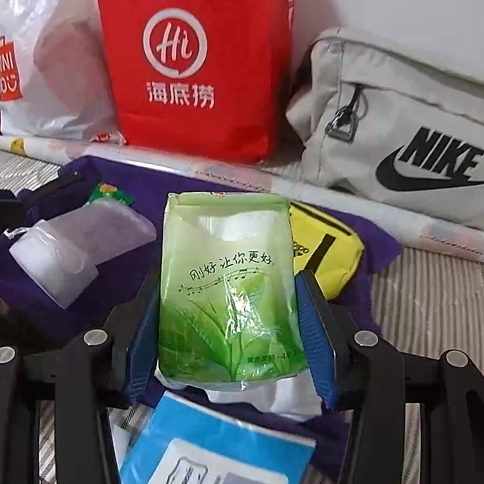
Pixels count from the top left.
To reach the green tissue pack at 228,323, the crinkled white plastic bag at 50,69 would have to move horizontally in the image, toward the right.
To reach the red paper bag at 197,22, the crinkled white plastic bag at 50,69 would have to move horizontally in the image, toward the right.
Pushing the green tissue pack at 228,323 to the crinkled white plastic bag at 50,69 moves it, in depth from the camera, farther
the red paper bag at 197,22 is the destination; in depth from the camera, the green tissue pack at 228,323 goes farther
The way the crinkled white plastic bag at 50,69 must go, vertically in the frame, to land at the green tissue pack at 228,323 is down.
